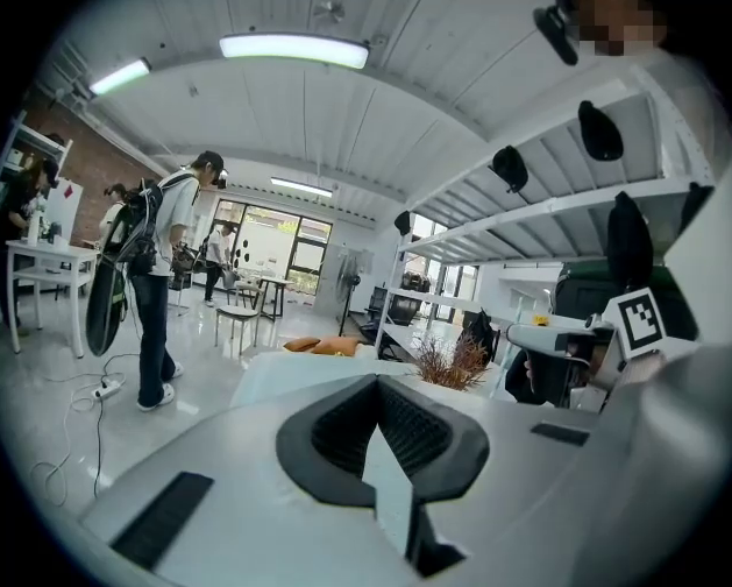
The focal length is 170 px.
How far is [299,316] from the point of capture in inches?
145.77

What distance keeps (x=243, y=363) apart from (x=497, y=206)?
272.9 cm

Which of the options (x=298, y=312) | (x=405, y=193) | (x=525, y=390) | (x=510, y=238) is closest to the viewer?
(x=525, y=390)

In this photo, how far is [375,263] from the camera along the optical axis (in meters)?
4.881

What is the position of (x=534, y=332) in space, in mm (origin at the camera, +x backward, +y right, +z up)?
(-157, 200, -47)

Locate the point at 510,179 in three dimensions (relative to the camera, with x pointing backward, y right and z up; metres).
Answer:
(-0.567, 0.644, 0.513)

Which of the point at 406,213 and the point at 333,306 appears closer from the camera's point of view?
the point at 406,213

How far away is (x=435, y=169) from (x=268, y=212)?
417.3 centimetres

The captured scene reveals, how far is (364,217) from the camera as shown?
468.7cm

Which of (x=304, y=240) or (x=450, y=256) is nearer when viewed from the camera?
(x=450, y=256)

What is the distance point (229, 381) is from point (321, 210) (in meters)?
4.360

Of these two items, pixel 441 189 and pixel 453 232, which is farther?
pixel 441 189

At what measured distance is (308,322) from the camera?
344.7cm

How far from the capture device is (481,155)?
4.572 ft

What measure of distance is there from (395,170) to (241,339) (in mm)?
3186

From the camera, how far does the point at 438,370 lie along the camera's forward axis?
42.3 cm

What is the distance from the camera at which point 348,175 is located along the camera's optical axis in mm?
2793

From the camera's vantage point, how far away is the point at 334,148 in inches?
86.04

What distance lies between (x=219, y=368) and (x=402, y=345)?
1.658m

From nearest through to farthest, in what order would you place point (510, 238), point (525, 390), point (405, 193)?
point (525, 390)
point (510, 238)
point (405, 193)

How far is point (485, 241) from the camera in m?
0.967

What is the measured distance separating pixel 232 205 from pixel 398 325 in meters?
5.354

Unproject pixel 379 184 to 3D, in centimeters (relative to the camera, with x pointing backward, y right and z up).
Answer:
(-296.4, 24.9, 203.4)
